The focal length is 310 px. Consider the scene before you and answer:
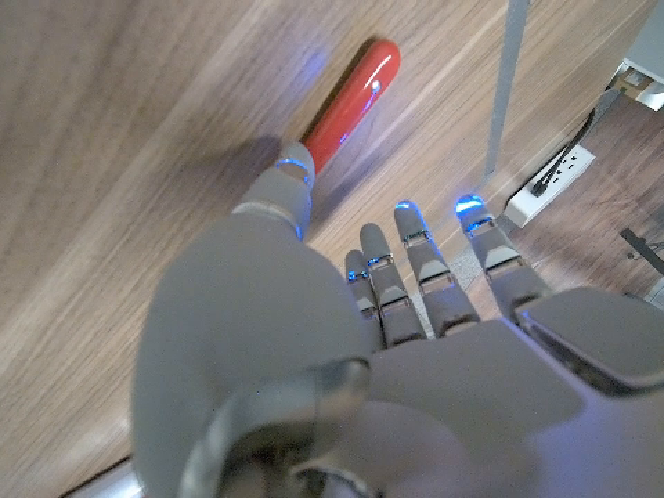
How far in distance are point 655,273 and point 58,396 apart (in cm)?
89.2

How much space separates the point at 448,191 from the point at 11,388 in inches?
14.74

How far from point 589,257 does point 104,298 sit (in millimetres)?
810

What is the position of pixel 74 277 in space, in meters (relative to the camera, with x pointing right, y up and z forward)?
(-0.111, -0.011, 0.130)

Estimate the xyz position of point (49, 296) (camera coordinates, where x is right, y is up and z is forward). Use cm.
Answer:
(-12.1, -1.9, 12.8)

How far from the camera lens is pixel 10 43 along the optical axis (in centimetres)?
7.7

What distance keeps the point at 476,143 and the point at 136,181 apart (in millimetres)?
290

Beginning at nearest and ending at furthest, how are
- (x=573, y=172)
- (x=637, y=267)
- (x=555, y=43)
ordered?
(x=555, y=43) < (x=573, y=172) < (x=637, y=267)

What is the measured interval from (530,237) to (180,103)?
2.473ft

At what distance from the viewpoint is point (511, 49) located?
0.735 feet

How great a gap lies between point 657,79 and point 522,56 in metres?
1.57

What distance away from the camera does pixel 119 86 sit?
96 mm

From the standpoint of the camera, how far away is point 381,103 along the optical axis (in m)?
0.18

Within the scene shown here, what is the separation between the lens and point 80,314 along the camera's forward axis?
0.14 metres

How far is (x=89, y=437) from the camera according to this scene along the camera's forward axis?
229 millimetres

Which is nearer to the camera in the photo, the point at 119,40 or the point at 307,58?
the point at 119,40

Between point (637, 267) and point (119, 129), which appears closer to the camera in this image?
point (119, 129)

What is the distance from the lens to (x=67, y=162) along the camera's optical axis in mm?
101

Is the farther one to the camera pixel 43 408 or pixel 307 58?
pixel 43 408

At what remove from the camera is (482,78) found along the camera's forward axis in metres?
0.23

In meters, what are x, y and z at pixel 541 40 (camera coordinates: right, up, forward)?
(0.160, 0.145, 0.243)

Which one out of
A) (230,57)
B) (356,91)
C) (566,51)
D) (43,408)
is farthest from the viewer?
(566,51)

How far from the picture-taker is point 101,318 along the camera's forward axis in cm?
15.5
